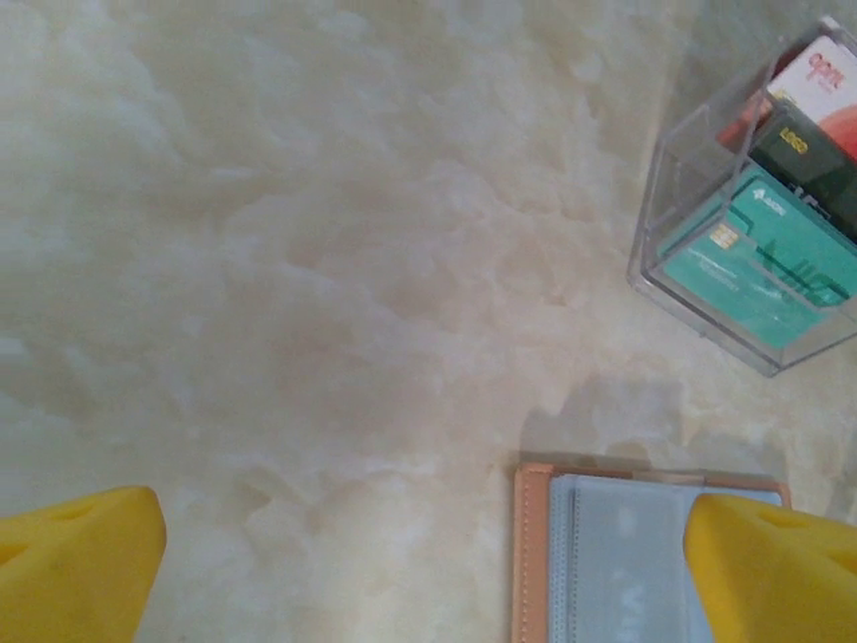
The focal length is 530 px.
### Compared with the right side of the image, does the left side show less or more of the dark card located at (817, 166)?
less

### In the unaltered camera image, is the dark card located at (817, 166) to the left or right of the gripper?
right

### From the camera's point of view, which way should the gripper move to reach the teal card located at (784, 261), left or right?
right

